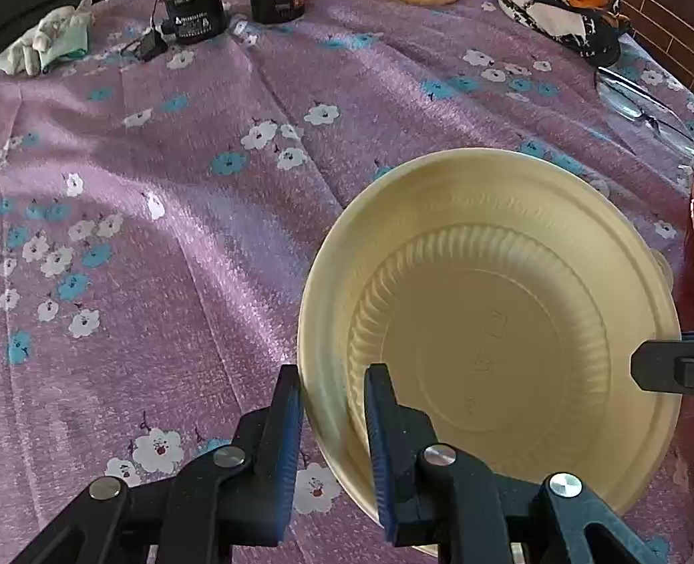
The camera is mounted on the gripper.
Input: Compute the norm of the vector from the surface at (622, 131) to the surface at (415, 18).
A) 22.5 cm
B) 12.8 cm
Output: A) 22.5 cm
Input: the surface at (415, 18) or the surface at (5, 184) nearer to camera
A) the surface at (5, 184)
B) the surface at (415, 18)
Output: A) the surface at (5, 184)
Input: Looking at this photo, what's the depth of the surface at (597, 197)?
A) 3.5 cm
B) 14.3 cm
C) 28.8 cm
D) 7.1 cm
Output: B) 14.3 cm
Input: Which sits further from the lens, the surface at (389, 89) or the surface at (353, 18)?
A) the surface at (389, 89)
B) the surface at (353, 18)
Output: B) the surface at (353, 18)
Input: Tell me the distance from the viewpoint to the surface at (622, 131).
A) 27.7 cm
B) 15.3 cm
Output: A) 27.7 cm
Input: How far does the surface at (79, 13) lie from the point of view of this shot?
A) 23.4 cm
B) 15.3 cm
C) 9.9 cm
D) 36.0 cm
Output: D) 36.0 cm
